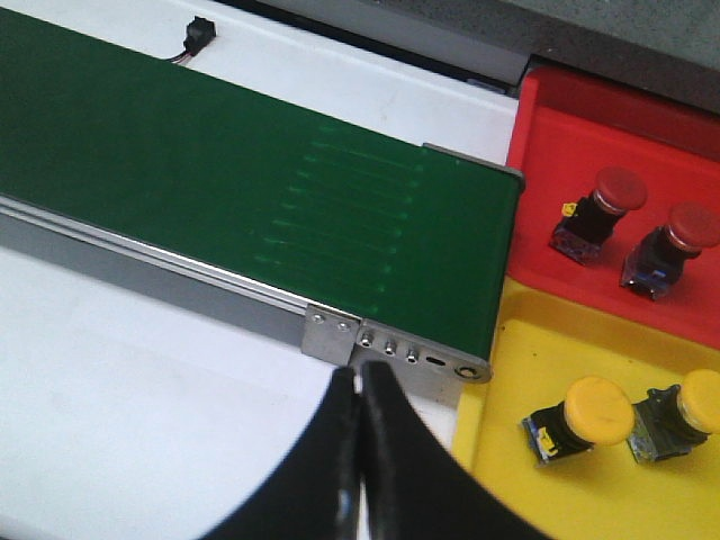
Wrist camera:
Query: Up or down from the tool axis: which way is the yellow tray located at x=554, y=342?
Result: down
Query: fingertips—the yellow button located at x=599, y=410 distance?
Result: 0.226 m
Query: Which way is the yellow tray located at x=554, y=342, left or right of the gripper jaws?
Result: right
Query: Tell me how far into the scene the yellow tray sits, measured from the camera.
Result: 0.404 m
